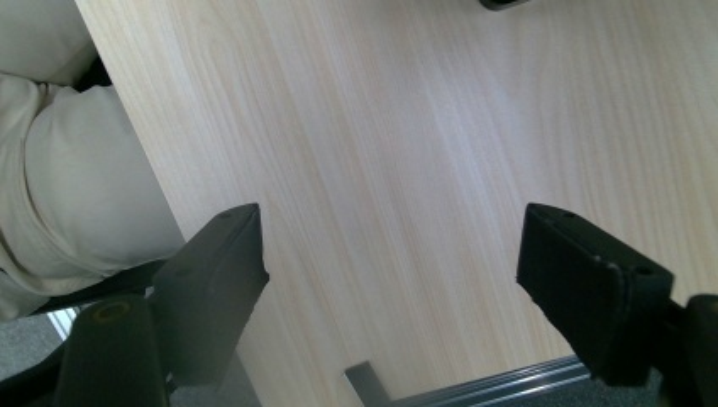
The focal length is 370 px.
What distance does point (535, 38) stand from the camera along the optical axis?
0.219 m

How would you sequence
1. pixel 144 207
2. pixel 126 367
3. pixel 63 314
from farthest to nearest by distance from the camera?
pixel 63 314 > pixel 144 207 > pixel 126 367

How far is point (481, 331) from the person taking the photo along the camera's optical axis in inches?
10.44

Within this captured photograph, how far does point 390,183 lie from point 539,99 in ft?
0.348

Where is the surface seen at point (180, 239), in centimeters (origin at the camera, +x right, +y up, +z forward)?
(-17.4, -3.6, 35.9)

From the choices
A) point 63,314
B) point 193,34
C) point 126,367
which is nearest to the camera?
point 126,367

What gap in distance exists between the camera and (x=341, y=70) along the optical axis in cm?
22.9

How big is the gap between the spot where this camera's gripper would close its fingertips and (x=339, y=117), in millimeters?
140

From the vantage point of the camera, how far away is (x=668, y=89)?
221mm

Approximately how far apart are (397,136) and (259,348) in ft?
0.615

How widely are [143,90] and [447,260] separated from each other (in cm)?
23.2

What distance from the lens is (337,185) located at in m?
0.247

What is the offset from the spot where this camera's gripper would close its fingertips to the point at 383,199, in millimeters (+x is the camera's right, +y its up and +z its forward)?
(8, 9, 135)

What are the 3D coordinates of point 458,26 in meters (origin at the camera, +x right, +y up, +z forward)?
(0.060, 0.106, 0.219)

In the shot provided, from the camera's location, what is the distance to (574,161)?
0.235 metres

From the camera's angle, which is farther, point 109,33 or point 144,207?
point 144,207

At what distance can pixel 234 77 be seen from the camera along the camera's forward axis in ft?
0.768

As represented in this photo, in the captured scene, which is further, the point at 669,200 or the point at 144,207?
the point at 144,207

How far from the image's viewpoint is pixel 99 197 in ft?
1.069

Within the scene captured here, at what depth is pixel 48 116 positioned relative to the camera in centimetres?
34.7

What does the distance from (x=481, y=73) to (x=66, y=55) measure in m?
0.414

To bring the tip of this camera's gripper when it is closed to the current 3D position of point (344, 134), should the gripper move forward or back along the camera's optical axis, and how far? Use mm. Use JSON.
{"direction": "forward", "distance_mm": 127}

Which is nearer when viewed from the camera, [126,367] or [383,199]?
[126,367]

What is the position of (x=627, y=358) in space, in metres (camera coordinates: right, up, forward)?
(0.049, -0.028, 0.066)

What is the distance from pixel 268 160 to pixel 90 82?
0.328m

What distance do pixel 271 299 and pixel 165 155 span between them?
0.409ft

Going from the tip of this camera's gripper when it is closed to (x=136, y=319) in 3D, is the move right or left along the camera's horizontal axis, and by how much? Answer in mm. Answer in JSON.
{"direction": "left", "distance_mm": 46}
